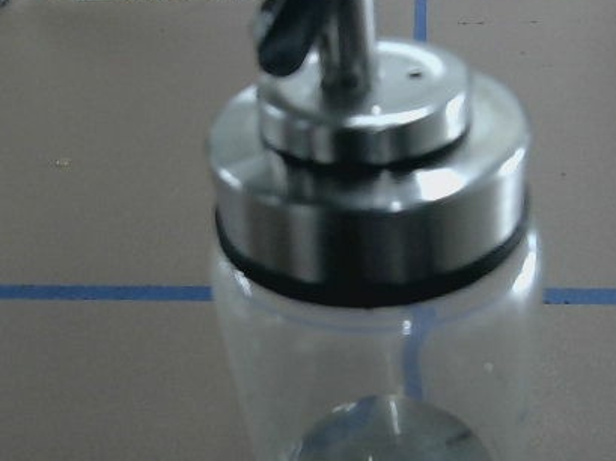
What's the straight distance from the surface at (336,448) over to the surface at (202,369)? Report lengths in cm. 17.1
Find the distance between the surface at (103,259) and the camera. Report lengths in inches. 14.2
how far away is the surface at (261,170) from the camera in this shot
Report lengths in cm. 10.2
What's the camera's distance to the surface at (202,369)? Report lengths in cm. 29.4
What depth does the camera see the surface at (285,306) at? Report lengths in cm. 11.0
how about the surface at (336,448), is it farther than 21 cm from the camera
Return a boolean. False
